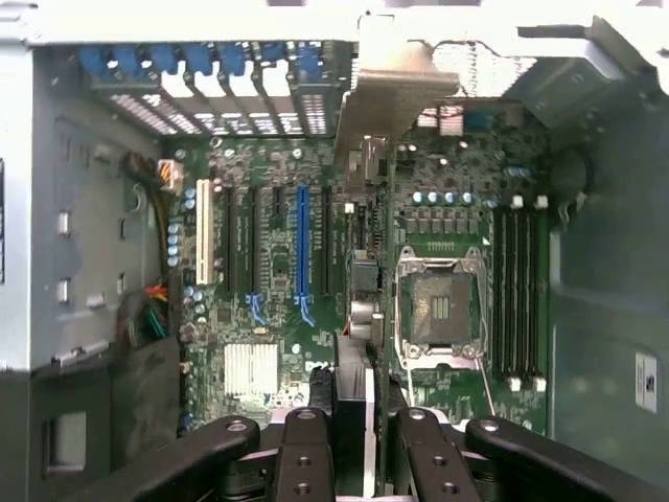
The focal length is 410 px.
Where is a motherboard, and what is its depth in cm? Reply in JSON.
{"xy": [275, 245], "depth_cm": 34.8}
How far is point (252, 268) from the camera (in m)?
0.346
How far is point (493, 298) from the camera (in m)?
0.343
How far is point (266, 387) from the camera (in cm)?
34.2
